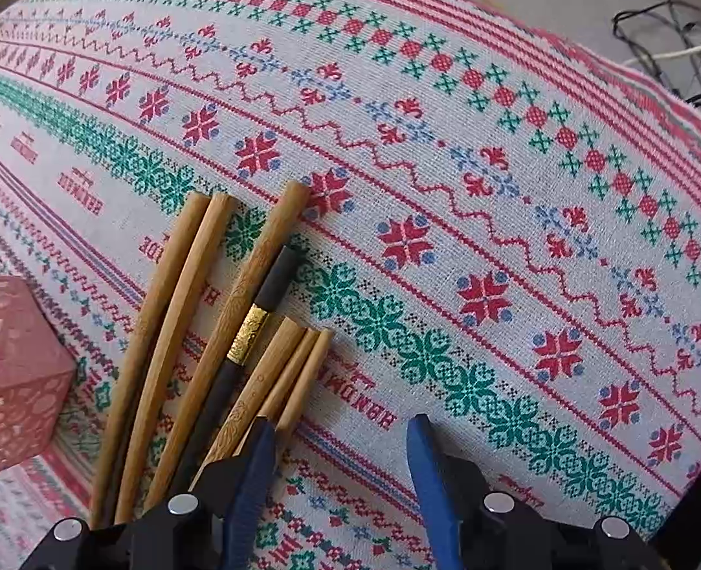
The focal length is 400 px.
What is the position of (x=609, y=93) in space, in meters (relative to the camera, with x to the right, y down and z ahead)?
(0.086, -0.067, 0.102)

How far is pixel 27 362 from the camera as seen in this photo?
12.5 centimetres

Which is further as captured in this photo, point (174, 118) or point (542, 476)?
point (174, 118)

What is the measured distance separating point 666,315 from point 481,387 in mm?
68

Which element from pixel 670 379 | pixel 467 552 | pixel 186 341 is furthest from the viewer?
pixel 186 341

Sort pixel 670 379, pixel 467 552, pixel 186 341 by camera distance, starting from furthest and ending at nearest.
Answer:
pixel 186 341 > pixel 670 379 > pixel 467 552

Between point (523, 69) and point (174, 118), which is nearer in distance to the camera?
point (523, 69)

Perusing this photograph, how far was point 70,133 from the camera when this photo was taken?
0.15 meters

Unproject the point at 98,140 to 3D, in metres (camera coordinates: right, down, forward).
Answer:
(-0.112, -0.069, 0.146)

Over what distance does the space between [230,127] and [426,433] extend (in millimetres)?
120

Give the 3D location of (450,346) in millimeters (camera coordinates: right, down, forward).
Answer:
(30, 18, 116)

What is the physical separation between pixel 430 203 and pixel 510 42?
0.07 metres

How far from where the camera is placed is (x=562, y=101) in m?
0.11

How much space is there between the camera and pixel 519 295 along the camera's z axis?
0.365 feet

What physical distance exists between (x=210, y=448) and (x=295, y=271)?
0.07 metres

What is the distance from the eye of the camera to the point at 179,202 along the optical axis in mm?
136

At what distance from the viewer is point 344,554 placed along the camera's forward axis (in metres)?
0.12

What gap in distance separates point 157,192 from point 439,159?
0.10 meters

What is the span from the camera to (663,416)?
3.89 inches

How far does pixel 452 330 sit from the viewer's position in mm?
116

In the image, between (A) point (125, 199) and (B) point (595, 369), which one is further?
(A) point (125, 199)

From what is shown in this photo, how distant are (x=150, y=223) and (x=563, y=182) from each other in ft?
0.47

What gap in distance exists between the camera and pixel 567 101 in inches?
4.14
